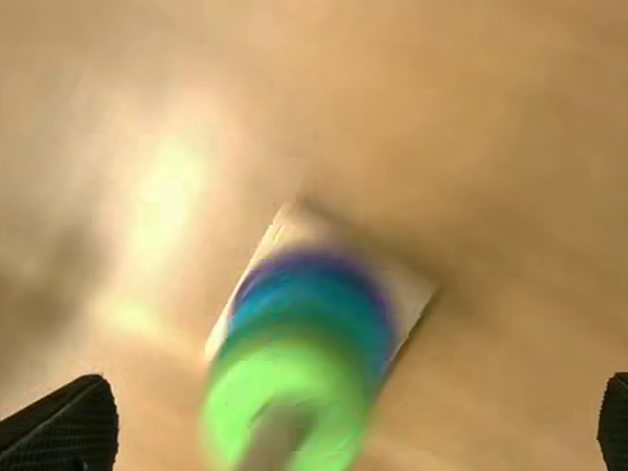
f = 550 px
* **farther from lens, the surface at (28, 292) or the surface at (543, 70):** surface at (28, 292)
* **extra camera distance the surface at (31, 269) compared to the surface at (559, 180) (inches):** 1.7
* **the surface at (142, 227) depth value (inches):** 11.6
